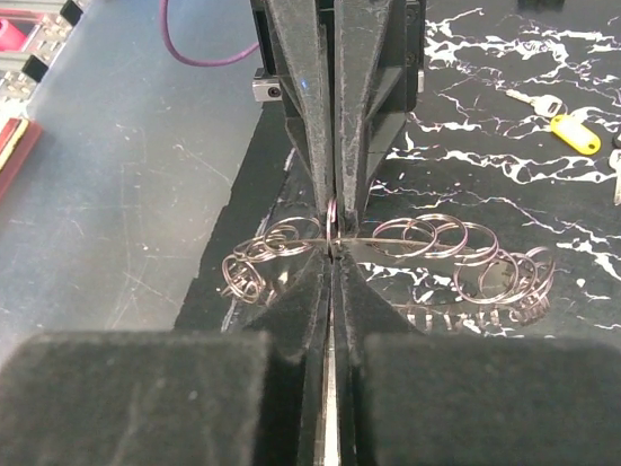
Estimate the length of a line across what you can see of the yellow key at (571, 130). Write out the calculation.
Actual span: about 5.0 cm
Endpoints: (553, 117), (597, 150)
Apparent span = sqrt((597 - 553)^2 + (150 - 117)^2) = 55 px
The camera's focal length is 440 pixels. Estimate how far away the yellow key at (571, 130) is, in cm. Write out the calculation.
Distance = focal length * actual span / apparent span = 440 * 5.0 / 55 = 40.0 cm
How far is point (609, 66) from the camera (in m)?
0.431
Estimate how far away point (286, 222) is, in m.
0.450
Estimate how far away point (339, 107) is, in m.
0.144
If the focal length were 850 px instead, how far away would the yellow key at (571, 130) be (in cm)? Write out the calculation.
Distance = focal length * actual span / apparent span = 850 * 5.0 / 55 = 77.3 cm
